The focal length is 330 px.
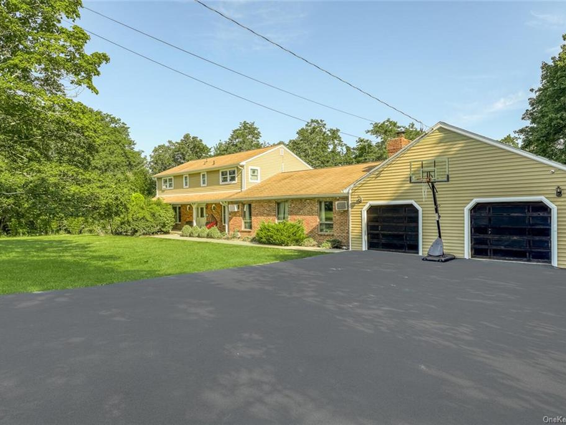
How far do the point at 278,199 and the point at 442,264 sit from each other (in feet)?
34.1

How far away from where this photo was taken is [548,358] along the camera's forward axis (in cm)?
405

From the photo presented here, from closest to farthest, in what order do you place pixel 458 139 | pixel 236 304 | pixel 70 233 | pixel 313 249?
pixel 236 304 < pixel 458 139 < pixel 313 249 < pixel 70 233

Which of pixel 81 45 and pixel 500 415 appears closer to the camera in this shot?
pixel 500 415

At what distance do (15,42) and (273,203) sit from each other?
13.8 meters

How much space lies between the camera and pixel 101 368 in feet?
12.1

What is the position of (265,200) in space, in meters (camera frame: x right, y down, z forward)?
(-1.11, -0.72, 20.74)

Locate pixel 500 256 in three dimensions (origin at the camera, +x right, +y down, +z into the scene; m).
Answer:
(7.76, 1.57, 12.11)

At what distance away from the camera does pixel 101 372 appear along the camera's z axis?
3.59m

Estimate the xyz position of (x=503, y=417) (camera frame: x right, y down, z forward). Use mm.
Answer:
(1855, 1730, 2856)

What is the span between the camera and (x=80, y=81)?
12.7 metres

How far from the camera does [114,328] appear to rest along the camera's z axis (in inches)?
197

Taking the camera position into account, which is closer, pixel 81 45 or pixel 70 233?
pixel 81 45

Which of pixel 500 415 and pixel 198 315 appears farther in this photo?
pixel 198 315

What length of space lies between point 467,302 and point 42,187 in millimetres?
12928

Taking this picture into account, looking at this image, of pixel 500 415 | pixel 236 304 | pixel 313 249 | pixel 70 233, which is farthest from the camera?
pixel 70 233

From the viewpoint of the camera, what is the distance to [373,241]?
1557 centimetres

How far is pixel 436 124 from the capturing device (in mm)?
13432

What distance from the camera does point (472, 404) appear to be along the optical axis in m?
3.05

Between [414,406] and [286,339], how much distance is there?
6.42 ft

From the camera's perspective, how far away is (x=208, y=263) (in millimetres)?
11560

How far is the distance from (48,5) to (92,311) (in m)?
11.5

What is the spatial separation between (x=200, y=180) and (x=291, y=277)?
65.7 feet
